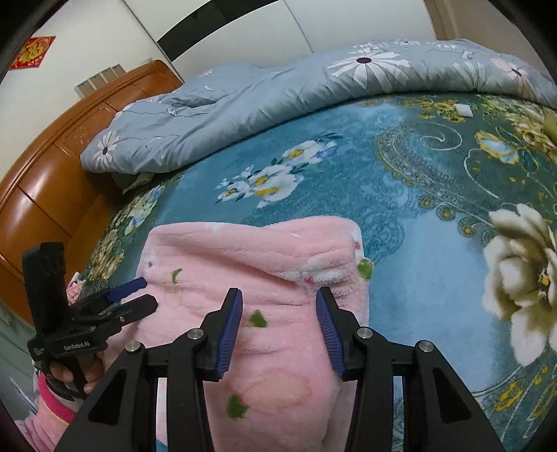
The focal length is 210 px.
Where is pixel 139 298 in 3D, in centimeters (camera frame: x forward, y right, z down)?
(16.0, -12.6, 5.4)

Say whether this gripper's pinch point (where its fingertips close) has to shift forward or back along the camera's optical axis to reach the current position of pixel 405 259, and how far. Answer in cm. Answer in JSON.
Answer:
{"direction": "forward", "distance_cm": 3.2}

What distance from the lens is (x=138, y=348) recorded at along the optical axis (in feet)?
0.20

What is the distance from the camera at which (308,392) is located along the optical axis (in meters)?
0.09

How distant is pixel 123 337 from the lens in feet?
0.52

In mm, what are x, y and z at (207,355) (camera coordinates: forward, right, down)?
(68, -26, 43)

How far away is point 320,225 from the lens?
14.5 centimetres

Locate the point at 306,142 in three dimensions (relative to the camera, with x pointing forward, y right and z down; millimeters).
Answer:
(352, 53, -173)

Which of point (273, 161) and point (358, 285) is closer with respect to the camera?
point (358, 285)

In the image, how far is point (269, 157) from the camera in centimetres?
38.2

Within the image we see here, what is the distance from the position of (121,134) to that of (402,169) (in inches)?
34.97

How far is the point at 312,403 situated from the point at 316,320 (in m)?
0.05

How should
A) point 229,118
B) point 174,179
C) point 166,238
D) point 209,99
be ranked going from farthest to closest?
point 209,99 > point 174,179 > point 229,118 > point 166,238

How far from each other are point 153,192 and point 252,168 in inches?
17.55

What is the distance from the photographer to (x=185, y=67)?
3.980 feet

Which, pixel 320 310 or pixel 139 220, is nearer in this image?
pixel 320 310

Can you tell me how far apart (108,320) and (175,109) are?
86.2 centimetres

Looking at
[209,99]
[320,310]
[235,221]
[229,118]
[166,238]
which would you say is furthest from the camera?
[209,99]

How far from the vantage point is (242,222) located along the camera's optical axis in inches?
11.89

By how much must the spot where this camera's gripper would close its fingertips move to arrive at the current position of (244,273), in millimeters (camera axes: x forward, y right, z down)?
(18, -24, -12)

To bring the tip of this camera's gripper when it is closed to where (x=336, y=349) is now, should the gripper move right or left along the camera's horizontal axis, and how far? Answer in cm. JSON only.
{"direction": "right", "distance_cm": 2.3}

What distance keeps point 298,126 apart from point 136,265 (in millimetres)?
458

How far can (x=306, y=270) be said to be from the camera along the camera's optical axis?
0.406 feet

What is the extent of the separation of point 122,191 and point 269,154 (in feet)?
2.77

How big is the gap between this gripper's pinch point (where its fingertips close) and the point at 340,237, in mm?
53

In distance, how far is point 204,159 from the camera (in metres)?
0.55

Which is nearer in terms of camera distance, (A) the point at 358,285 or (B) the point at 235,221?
(A) the point at 358,285
